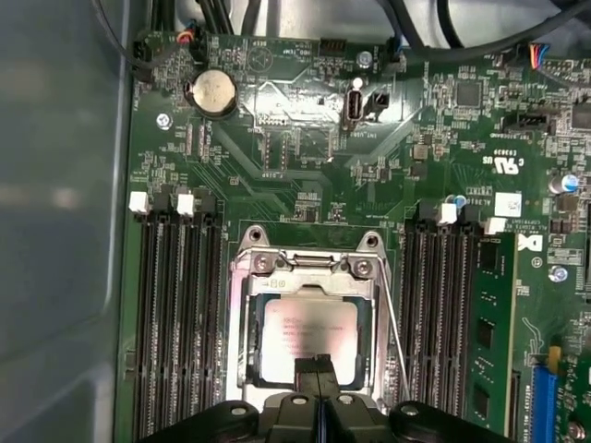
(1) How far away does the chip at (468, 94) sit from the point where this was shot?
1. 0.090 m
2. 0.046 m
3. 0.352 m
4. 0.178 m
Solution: 4. 0.178 m
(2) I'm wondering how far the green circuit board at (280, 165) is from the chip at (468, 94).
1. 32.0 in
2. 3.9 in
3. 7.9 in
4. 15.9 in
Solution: 2. 3.9 in
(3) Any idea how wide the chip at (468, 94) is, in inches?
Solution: 0.5 in
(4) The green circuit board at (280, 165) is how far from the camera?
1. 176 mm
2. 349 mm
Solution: 1. 176 mm
